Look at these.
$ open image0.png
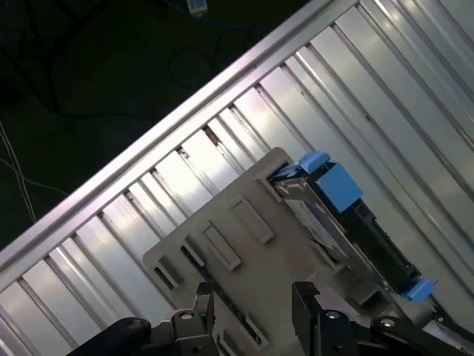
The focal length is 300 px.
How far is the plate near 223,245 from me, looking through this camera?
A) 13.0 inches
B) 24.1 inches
A) 13.0 inches
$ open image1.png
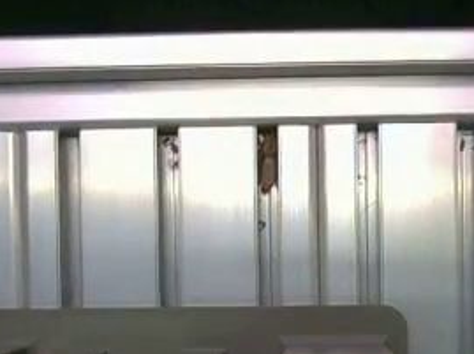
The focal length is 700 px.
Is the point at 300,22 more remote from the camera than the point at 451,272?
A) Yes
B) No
A) Yes
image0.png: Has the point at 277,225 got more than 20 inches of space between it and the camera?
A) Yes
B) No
B) No
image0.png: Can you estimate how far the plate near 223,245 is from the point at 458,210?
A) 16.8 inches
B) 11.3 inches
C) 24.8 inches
B) 11.3 inches
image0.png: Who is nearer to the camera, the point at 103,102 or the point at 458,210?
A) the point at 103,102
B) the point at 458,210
B) the point at 458,210
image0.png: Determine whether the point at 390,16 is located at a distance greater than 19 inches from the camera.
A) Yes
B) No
B) No
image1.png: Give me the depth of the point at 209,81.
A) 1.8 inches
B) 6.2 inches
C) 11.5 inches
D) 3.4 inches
C) 11.5 inches
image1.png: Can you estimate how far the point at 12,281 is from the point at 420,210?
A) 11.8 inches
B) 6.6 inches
B) 6.6 inches
